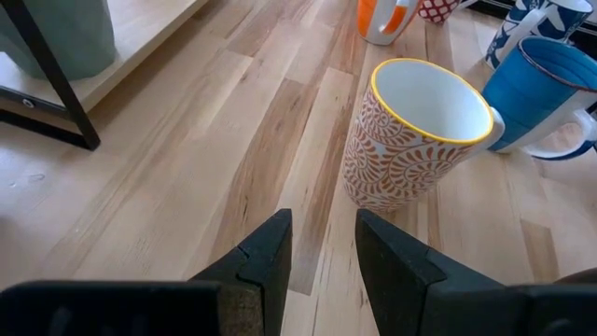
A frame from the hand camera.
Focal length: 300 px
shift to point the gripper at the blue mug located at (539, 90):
Right: 20.6 cm; up: 3.2 cm.
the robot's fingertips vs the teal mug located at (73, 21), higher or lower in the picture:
Lower.
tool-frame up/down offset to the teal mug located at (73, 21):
Up: 8.1 cm.
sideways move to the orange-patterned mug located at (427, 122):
Right: 9.4 cm.
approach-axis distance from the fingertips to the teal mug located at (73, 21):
13.1 cm.
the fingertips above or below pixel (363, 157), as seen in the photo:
Below.
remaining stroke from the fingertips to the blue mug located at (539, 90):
18.5 cm.
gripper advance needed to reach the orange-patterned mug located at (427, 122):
15.2 cm.
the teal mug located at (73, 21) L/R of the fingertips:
Left.
